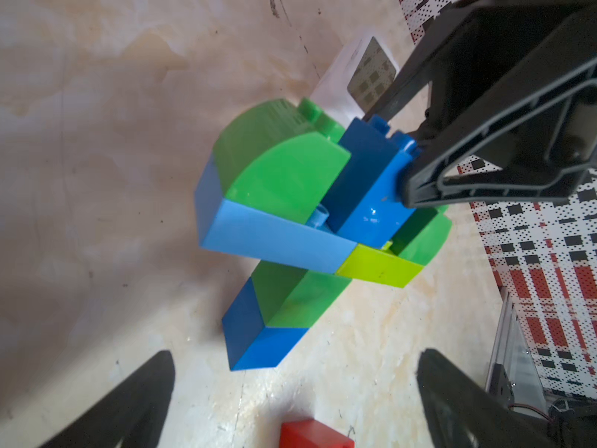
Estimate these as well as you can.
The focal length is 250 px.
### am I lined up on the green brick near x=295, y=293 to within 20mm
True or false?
True

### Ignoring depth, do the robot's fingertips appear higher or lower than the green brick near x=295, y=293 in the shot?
Lower

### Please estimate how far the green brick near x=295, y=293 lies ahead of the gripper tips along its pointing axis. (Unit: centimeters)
2.6

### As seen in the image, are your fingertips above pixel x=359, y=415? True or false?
True

